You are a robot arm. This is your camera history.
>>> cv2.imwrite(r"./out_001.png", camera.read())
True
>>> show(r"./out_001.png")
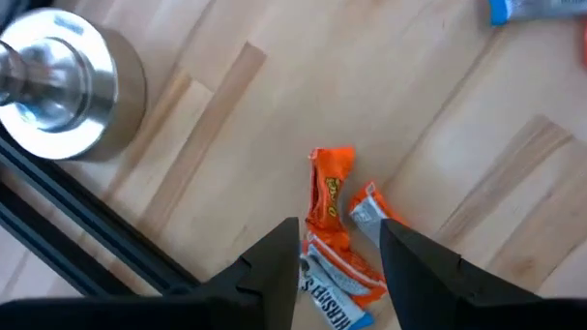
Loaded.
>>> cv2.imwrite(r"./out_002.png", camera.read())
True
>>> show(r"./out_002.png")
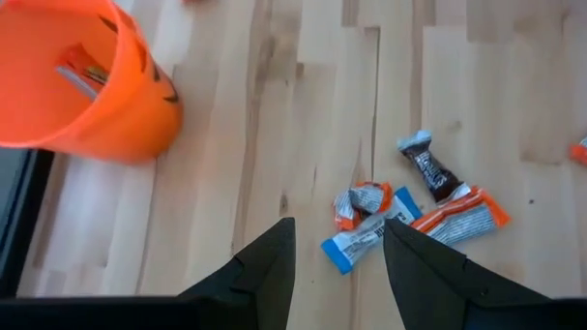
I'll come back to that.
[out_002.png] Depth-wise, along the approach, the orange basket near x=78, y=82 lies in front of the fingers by 21.6 cm.
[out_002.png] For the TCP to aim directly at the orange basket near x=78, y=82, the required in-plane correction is 23.7 cm to the left and 4.0 cm up.
